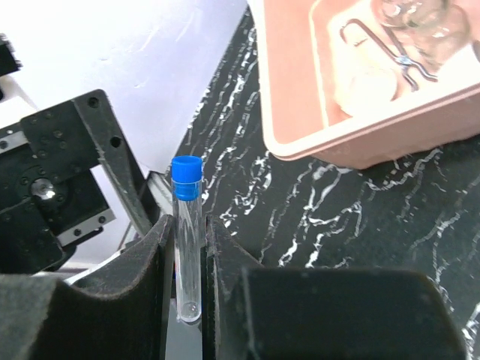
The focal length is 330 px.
(1) What distance is the blue cap from the camera at? A rough figure will do.
Solution: ~13 centimetres.
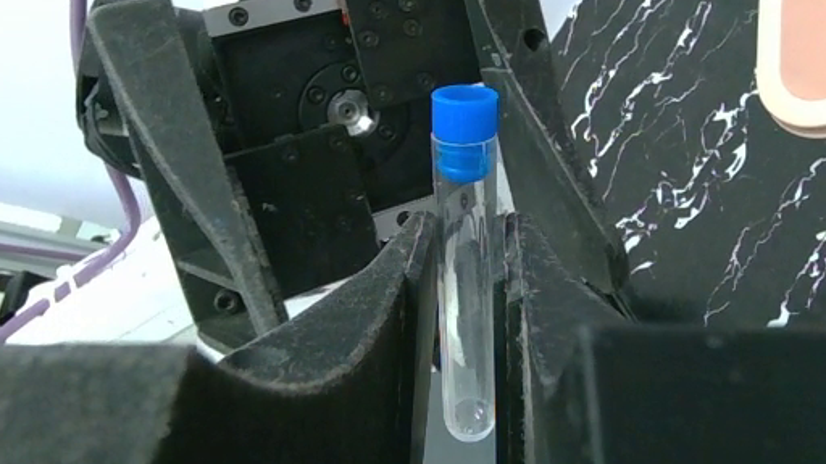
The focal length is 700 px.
(2) What distance is the blue cap at [462, 103] from the camera at? A rough figure will do.
Solution: ~13 centimetres.
